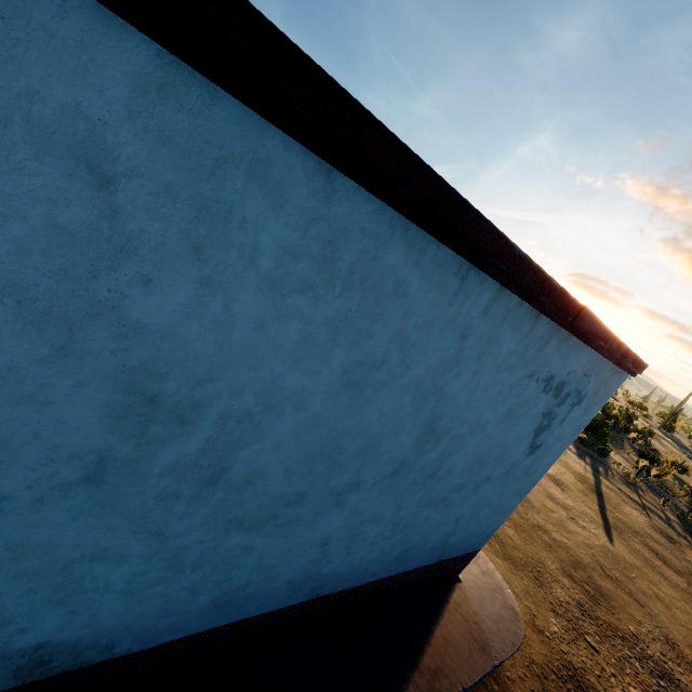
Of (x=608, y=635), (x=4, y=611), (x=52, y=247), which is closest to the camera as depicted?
(x=52, y=247)

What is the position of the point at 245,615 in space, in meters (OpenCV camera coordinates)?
(-1.01, 2.73, 3.50)

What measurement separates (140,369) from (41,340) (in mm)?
392

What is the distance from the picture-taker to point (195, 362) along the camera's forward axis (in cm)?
183

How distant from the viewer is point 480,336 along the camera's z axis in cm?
296

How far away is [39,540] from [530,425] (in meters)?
4.87

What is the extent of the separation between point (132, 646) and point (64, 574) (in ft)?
4.19

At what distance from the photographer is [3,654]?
224 cm

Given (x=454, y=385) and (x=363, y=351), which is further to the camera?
(x=454, y=385)

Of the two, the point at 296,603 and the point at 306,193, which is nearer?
the point at 306,193

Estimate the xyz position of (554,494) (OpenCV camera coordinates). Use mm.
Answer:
(7858, 5613, 13062)

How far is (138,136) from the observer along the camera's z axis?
1.27m

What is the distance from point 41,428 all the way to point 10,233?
0.92m

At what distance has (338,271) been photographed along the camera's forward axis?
1.97 m

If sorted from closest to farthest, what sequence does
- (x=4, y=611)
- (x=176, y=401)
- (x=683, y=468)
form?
(x=176, y=401) → (x=4, y=611) → (x=683, y=468)

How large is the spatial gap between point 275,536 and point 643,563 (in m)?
14.8

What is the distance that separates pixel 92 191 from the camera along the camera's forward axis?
1287mm

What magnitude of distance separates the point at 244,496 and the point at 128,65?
8.18 ft

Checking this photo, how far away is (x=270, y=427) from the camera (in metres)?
2.33

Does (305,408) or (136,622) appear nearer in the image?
(305,408)

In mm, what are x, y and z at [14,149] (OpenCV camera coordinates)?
(-1093, -647, 1141)

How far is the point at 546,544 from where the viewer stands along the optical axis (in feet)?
31.1

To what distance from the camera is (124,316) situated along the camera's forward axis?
61.2 inches
